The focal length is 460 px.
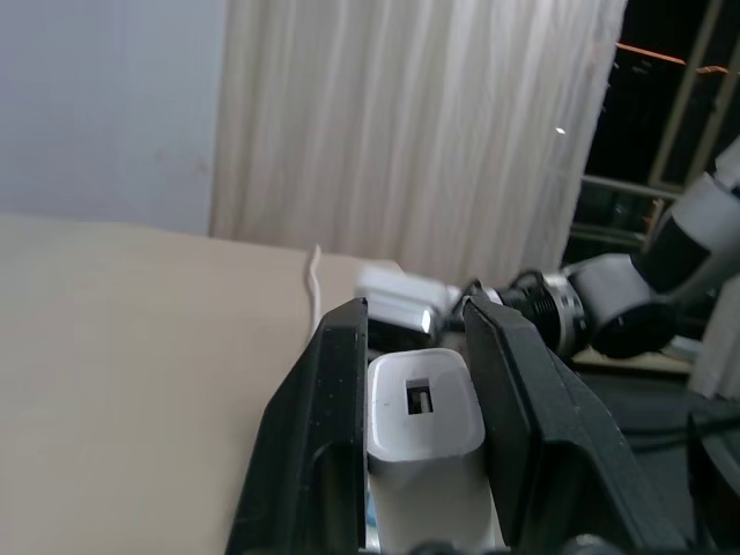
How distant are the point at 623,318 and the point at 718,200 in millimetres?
99

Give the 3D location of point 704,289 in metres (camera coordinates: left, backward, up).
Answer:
(-0.238, -0.321, -0.007)

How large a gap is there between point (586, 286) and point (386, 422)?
1.053ft

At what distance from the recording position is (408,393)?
84 mm

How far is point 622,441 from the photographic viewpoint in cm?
6.2

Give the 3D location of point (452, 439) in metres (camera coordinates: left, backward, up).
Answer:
(-0.014, -0.076, -0.027)

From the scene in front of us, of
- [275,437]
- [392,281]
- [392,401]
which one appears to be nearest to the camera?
[275,437]

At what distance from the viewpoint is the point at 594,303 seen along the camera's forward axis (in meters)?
0.34

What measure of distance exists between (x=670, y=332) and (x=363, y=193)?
53.47 inches

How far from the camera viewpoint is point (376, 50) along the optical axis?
1463 millimetres

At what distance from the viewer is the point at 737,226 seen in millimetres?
296

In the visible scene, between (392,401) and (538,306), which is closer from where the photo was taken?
(392,401)

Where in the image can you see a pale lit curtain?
(416, 128)

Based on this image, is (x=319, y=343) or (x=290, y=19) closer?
(x=319, y=343)

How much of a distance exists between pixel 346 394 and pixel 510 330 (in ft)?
0.11

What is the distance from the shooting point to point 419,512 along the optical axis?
0.259 feet

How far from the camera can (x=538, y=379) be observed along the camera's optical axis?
0.07 meters

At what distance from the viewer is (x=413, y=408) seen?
82 mm
